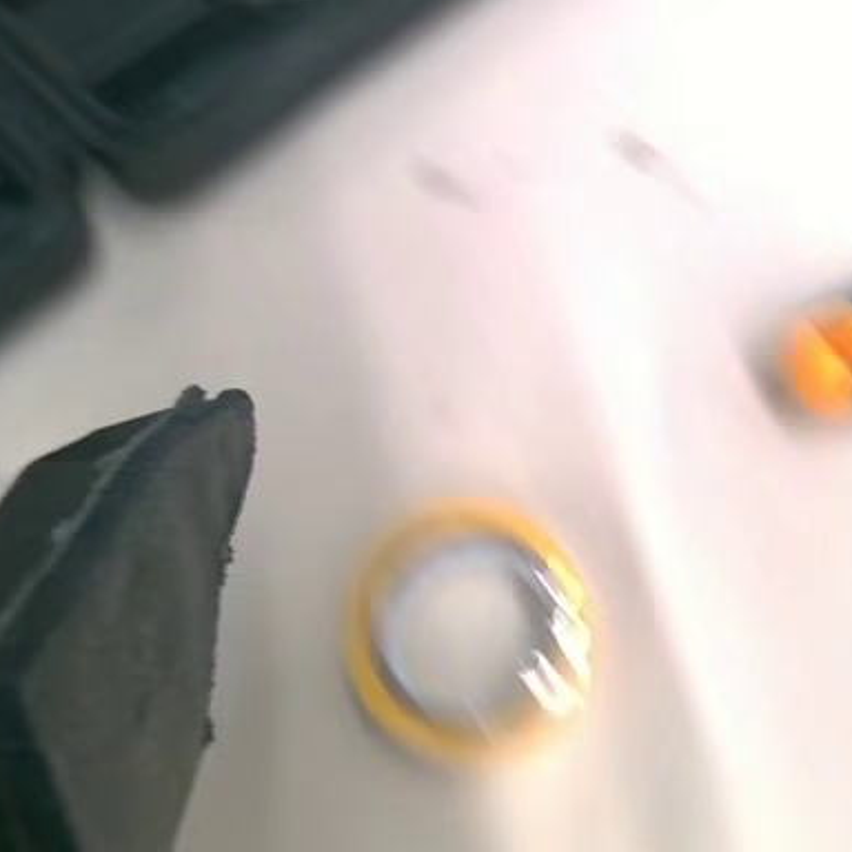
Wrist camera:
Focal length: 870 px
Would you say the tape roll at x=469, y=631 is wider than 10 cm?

No.

